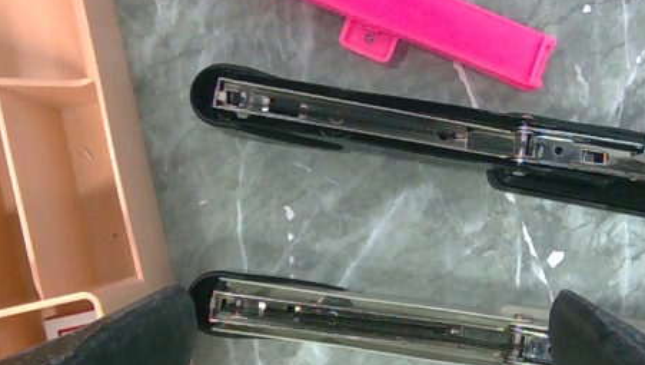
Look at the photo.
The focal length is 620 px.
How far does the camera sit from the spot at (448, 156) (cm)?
In this image, the depth of the spot at (448, 156) is roughly 26.4 cm.
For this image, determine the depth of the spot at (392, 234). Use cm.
Seen from the camera, the spot at (392, 234) lies at a depth of 28.9 cm.
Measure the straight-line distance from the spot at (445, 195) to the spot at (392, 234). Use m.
The spot at (392, 234) lies at a distance from the spot at (445, 195) of about 0.031 m.
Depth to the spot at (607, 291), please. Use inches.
The camera sees the spot at (607, 291) at a depth of 11.1 in.
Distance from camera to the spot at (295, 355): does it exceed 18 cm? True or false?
True
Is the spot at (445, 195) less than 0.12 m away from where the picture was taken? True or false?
False
